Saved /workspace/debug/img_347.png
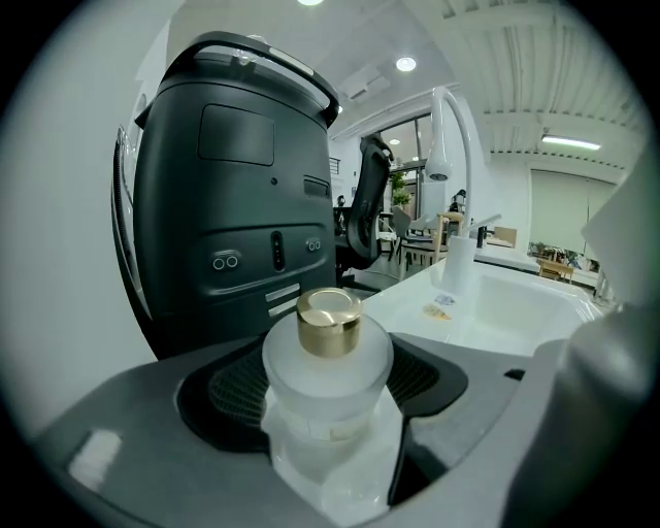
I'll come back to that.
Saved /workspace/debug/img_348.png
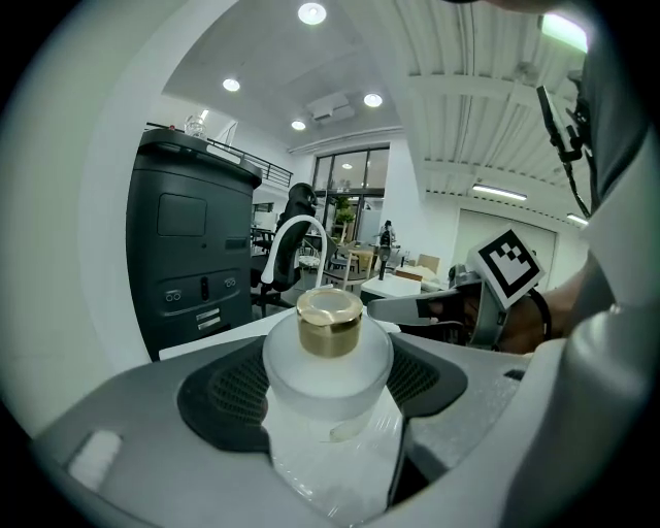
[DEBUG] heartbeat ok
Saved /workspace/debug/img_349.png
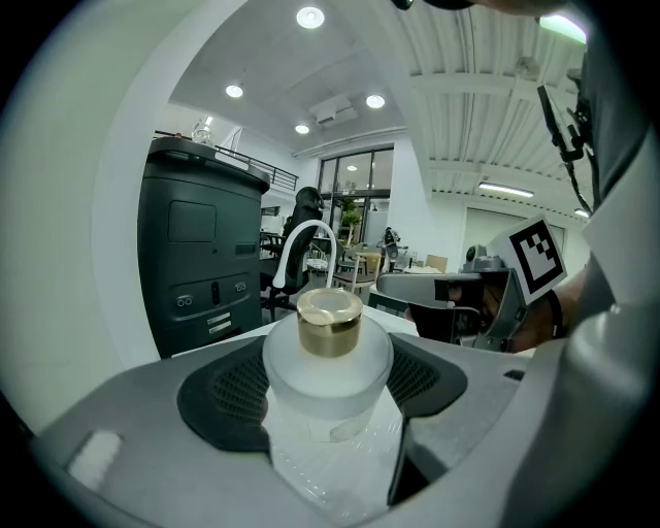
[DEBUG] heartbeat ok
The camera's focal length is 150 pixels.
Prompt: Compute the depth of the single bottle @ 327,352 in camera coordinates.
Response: 60 mm

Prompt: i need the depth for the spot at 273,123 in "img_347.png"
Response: 271 mm

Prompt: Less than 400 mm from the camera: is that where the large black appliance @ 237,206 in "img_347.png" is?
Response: Yes

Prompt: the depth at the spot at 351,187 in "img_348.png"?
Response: 5529 mm

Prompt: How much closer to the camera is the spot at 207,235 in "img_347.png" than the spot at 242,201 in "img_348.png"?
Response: 333 mm

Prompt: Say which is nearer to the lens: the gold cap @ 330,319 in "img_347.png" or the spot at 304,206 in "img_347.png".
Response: The gold cap @ 330,319 in "img_347.png"

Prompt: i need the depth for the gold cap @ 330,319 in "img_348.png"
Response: 57 mm

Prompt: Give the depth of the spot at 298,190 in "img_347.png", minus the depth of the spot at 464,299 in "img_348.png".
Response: 237 mm

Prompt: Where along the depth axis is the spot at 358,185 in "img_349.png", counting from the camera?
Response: 5482 mm

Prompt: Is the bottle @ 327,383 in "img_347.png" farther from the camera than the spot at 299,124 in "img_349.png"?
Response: No

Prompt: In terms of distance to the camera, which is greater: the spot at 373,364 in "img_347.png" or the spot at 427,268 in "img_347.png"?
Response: The spot at 427,268 in "img_347.png"

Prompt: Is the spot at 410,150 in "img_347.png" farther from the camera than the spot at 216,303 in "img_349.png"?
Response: Yes

